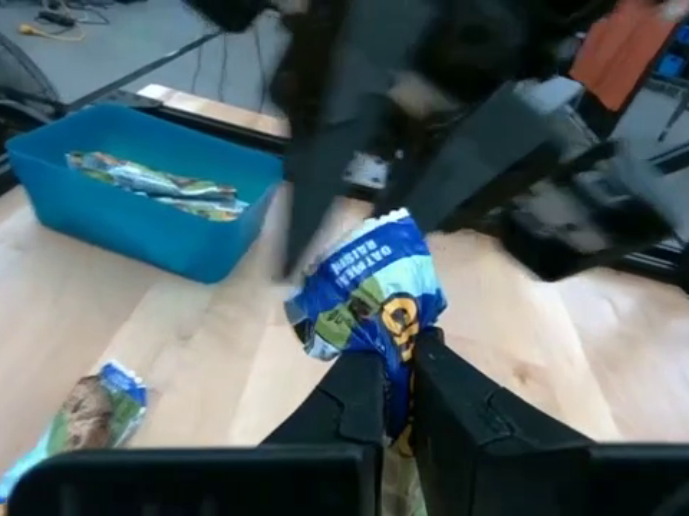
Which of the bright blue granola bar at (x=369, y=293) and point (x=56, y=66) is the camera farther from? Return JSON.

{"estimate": "point (x=56, y=66)"}

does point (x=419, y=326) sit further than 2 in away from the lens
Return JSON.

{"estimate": true}

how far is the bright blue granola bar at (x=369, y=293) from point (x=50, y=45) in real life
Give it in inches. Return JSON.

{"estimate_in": 148.5}

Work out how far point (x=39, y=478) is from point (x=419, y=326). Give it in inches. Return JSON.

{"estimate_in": 2.9}

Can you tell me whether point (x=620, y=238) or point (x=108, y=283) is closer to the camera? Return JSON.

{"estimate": "point (x=620, y=238)"}

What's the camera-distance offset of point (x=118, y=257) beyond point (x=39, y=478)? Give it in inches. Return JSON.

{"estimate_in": 13.3}

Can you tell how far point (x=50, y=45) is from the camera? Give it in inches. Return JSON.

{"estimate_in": 119.0}

